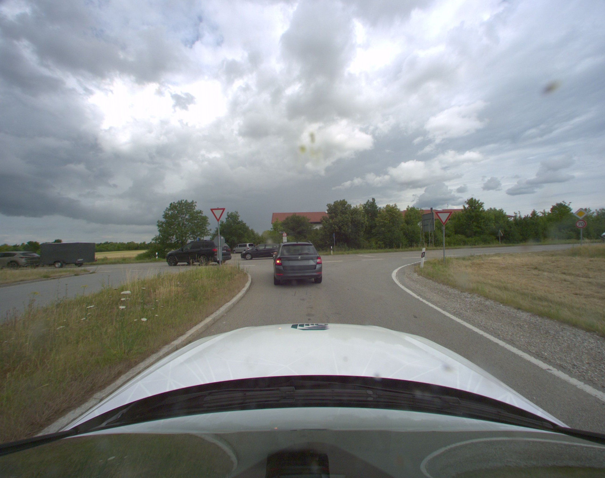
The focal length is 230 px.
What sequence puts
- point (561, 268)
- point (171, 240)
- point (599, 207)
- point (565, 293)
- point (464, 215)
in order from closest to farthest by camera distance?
point (565, 293), point (561, 268), point (171, 240), point (464, 215), point (599, 207)

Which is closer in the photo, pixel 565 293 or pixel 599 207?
pixel 565 293

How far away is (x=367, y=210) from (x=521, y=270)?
35.3 metres

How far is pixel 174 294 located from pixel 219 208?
7320 millimetres

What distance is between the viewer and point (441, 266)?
1067cm

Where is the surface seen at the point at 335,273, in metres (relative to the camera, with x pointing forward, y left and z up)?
(9.89, -1.28, -1.56)

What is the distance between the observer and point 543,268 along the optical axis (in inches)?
369

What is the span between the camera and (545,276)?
7.99 meters

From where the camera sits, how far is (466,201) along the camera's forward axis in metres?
40.8

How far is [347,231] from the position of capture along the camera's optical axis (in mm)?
34368

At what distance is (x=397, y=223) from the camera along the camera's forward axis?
41086mm

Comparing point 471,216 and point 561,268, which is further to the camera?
point 471,216

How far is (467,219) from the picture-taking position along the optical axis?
3918 centimetres

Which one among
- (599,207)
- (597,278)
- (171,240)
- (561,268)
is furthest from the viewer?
(599,207)

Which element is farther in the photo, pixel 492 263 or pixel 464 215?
pixel 464 215

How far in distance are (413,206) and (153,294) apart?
45.2m

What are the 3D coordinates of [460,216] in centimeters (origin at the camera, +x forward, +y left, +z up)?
(4002, -2726, 367)

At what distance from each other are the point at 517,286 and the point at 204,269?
1075 centimetres

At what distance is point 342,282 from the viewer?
7.86 metres

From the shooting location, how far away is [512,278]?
7.83m

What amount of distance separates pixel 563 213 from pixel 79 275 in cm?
6594

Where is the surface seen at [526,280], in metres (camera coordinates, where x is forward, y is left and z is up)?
(7.49, -7.27, -1.39)

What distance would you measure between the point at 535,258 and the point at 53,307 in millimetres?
19707
